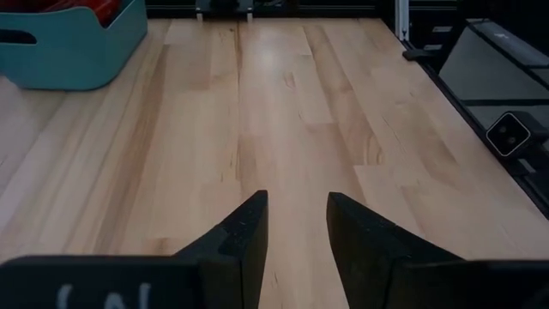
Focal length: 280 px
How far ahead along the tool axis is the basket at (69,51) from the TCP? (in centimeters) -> about 28.9 centimetres
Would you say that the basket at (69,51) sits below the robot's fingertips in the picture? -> no
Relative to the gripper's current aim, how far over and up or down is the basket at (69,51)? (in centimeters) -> left 28.3 centimetres, up 6.2 centimetres
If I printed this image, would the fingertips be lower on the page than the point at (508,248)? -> no
